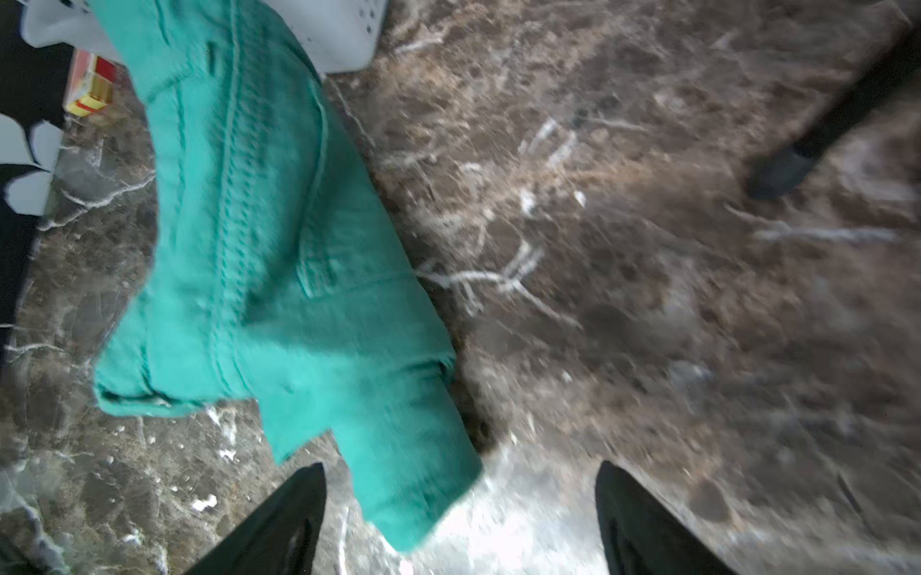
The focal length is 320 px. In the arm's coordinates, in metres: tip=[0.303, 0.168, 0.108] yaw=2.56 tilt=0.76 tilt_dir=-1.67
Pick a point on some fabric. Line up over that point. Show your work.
Fabric: pixel (283, 310)
Where the gripper would land: (525, 423)
Error right in the image ≈ -0.092 m
Error up in the image ≈ 0.053 m
Image right, in the arm's axes = (cos(yaw), sin(yaw)) = (cos(2.56), sin(2.56)) = (-0.836, 0.549)
Image up, in the arm's axes = (-sin(yaw), cos(yaw)) = (-0.549, -0.836)
Move = error right * image right + error up * image up = -0.092 * (-0.836, 0.549) + 0.053 * (-0.549, -0.836) = (0.048, -0.095) m
Goal = tip + move = (0.303, 0.168) + (0.048, -0.095) = (0.351, 0.073) m
Distance to move = sqrt(0.048^2 + (-0.095)^2) = 0.106 m
Lined up to begin with (within 0.02 m)? 0.106 >= 0.02, so no
